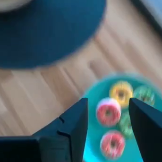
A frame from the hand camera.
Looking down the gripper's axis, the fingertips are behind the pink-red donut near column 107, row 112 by 144 mm.
